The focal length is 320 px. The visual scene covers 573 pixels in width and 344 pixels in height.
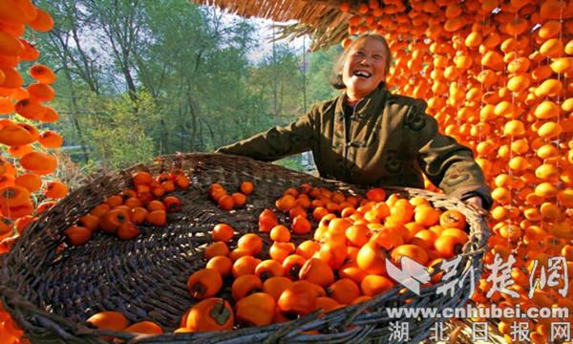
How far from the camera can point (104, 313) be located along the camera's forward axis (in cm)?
60

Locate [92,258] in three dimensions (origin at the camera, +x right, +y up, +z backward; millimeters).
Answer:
(-551, -245, -915)

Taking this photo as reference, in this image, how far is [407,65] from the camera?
216 cm

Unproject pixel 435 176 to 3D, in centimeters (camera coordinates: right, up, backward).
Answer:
(59, -2, -126)

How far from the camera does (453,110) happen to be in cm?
186

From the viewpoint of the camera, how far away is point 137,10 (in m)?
3.53

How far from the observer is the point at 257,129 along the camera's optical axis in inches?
164

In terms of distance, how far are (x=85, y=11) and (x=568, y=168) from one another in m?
4.07

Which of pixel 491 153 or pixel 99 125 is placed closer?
pixel 491 153

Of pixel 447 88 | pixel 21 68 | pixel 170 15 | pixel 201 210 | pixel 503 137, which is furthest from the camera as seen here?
pixel 170 15

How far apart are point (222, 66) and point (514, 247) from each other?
11.5ft

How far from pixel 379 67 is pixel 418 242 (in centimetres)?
93

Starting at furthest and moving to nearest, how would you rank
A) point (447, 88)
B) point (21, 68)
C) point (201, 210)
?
point (21, 68), point (447, 88), point (201, 210)

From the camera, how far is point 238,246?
0.95 m

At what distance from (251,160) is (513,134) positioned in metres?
1.15

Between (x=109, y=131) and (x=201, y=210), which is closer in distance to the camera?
(x=201, y=210)

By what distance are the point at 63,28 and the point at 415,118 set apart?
3.48m

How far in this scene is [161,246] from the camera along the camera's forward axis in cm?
100

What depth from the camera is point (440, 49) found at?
1.83m

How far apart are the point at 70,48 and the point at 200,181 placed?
2.80 meters

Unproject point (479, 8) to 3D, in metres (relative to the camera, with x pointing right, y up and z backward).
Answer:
(0.94, 0.80, -1.57)

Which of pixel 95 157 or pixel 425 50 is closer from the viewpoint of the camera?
pixel 425 50

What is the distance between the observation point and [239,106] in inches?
161
